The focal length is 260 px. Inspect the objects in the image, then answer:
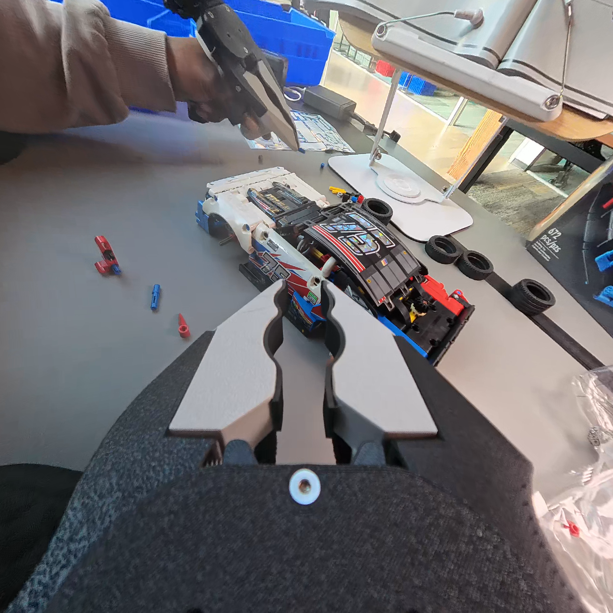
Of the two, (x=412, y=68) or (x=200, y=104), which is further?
(x=200, y=104)

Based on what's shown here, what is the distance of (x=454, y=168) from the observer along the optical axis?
2.257 m

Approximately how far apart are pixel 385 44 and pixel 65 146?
0.390 metres

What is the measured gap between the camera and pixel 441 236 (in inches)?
13.78

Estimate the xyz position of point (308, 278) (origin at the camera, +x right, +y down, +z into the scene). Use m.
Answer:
(0.002, -0.023, 0.211)

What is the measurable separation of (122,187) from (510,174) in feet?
12.035

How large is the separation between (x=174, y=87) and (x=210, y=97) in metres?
0.043

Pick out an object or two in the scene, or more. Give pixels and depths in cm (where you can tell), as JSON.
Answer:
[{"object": "plastic bag", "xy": [590, 464]}, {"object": "blue pin", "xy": [155, 297], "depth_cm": 21.2}, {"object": "partly built lego race car", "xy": [348, 242], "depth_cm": 20.4}]

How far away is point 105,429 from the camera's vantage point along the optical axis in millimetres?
158

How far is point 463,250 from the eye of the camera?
368mm

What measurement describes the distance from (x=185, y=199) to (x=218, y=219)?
0.067 meters

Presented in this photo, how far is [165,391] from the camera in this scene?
0.072m

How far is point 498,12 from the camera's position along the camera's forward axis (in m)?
0.245

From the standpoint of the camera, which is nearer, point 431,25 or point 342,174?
point 431,25

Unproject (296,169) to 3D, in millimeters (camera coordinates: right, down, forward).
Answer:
(-16, -213, 399)

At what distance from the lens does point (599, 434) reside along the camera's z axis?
221 millimetres

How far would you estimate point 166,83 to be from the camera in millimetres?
299

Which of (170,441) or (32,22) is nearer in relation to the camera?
(170,441)
